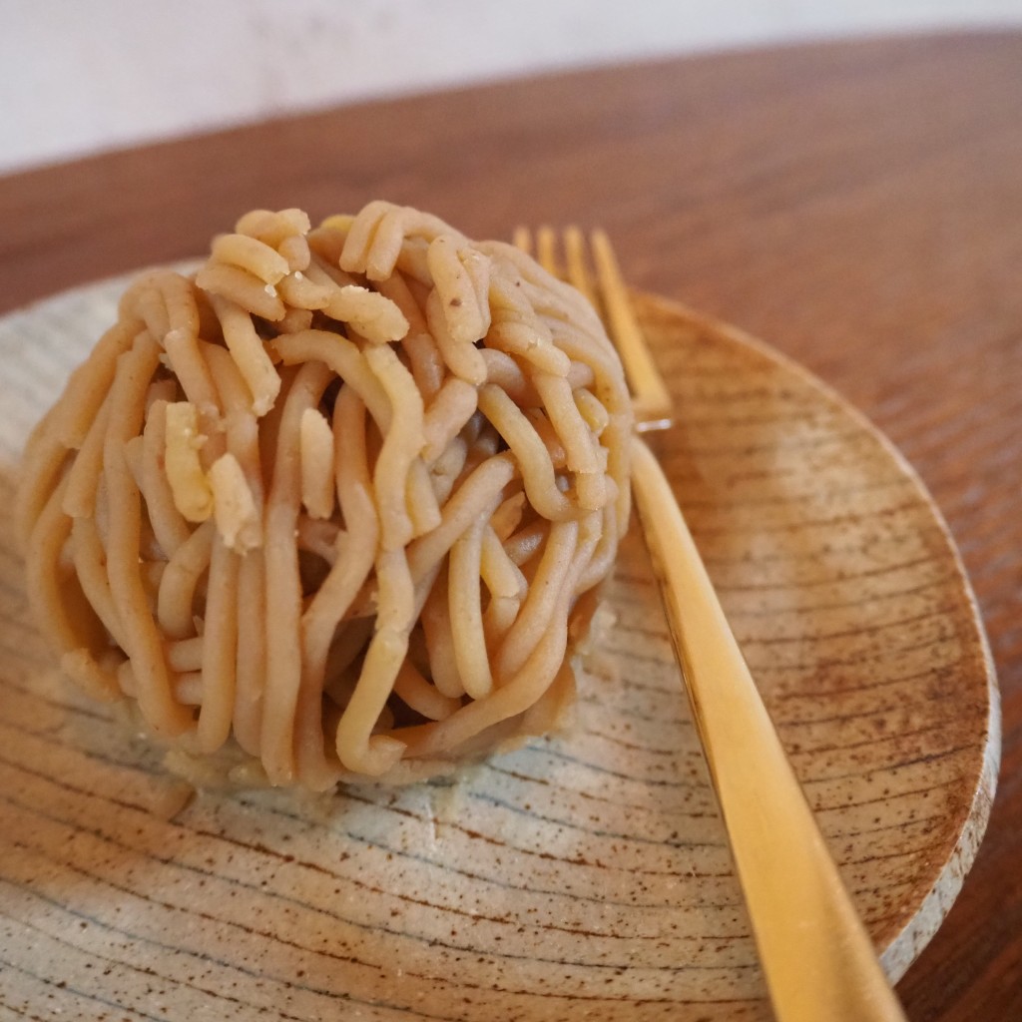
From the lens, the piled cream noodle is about 16.0cm away.
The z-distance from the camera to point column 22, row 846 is 16.8cm.
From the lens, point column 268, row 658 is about 16.0cm away.
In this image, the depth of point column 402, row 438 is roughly 15.7cm.
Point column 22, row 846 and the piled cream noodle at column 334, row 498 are 5.4cm apart.
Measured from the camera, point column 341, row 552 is 15.8cm away.
